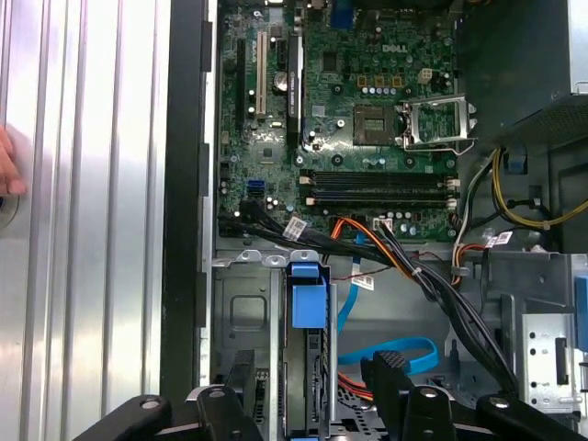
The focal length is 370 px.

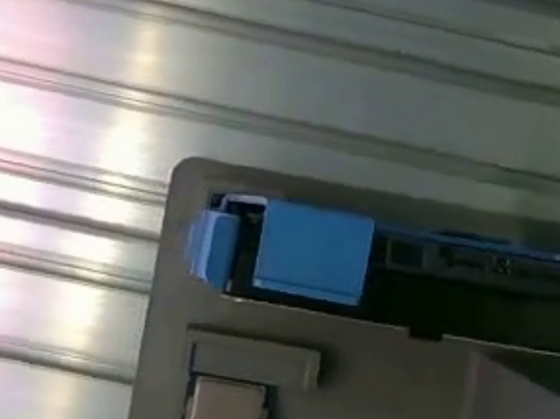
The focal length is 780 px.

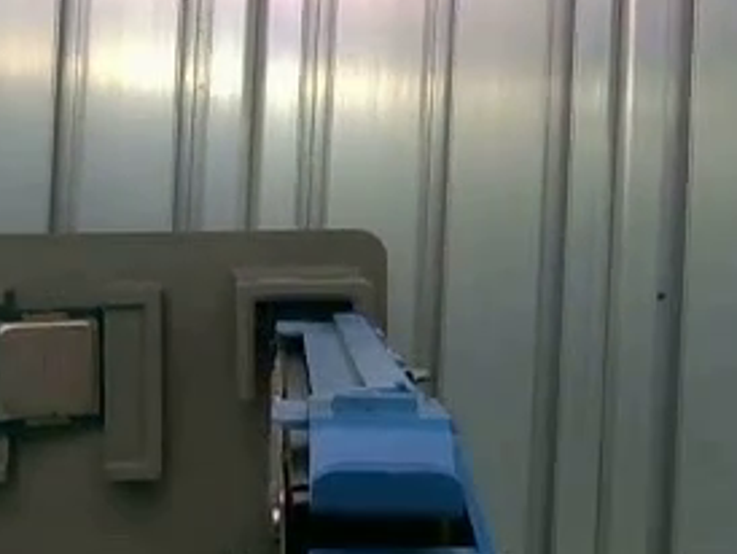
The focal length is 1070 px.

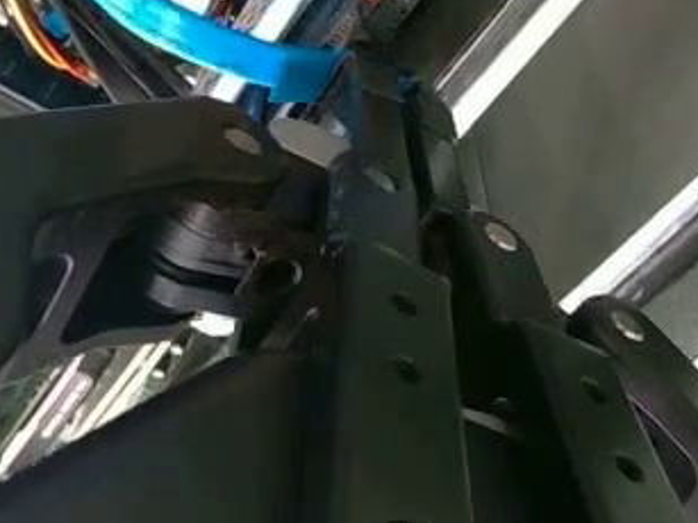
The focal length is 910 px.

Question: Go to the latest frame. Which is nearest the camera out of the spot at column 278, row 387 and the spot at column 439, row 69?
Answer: Of the spot at column 278, row 387 and the spot at column 439, row 69, the camera is closer to the spot at column 278, row 387.

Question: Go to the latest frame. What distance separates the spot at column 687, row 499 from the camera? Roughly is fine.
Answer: In camera coordinates, the spot at column 687, row 499 has a depth of 11 cm.

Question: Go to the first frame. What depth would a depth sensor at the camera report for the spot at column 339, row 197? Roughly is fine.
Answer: The distance between the lens and the spot at column 339, row 197 is 35 cm.

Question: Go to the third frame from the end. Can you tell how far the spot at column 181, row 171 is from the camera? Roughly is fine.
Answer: The spot at column 181, row 171 sits 34 cm from the camera.

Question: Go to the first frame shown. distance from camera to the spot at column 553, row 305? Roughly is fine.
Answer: The distance from the camera to the spot at column 553, row 305 is 24 cm.

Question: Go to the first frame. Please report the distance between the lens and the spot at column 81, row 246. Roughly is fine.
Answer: The camera's distance to the spot at column 81, row 246 comes out to 38 cm.

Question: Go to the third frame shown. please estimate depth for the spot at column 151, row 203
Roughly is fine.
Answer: The distance from the camera to the spot at column 151, row 203 is 34 cm.

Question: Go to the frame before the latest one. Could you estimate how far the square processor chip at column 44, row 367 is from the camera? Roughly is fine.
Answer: The estimated depth of the square processor chip at column 44, row 367 from the camera is 32 cm.

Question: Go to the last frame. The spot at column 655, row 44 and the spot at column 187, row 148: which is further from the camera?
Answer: Comparing how far the spot at column 655, row 44 and the spot at column 187, row 148 are from the camera, the farther is the spot at column 655, row 44.

